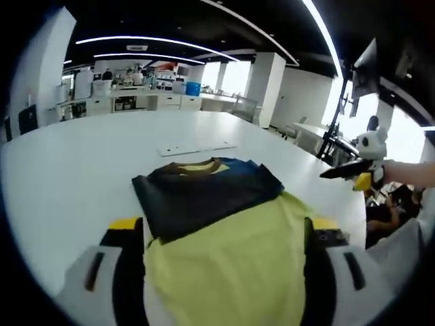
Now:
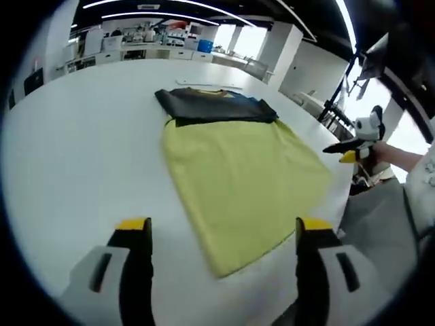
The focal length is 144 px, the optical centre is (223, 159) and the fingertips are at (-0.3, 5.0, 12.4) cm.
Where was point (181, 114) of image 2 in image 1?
[165, 226]
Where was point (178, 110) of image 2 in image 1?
[160, 219]
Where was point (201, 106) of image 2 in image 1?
[190, 202]
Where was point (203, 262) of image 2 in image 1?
out of view
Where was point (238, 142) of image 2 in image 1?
[240, 254]
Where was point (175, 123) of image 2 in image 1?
[159, 242]
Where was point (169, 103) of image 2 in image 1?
[149, 206]
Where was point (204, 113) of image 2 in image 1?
[194, 215]
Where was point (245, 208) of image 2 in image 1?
out of view
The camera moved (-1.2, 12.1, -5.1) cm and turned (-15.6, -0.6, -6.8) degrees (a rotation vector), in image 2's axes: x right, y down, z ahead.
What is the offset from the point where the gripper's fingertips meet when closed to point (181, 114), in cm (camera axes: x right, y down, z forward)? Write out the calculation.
In image 1: (165, 226)
Lens distortion: too large to triangulate
Depth ~ 25.7 cm
Right of the camera ~ -7.9 cm
Down from the camera ~ -8.7 cm
From the fingertips = (right, down, depth) - fingertips = (-7.9, -8.7, 25.7) - (-0.3, 5.0, 12.4) = (-7.6, -13.7, 13.3) cm
Between the fingers? no
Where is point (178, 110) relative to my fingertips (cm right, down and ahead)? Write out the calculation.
In image 1: (160, 219)
Lens distortion: too large to triangulate
Depth ~ 26.5 cm
Right of the camera ~ -8.9 cm
Down from the camera ~ -9.9 cm
From the fingertips = (right, down, depth) - fingertips = (-8.9, -9.9, 26.5) - (-0.3, 5.0, 12.4) = (-8.6, -14.9, 14.1) cm
Between the fingers? no
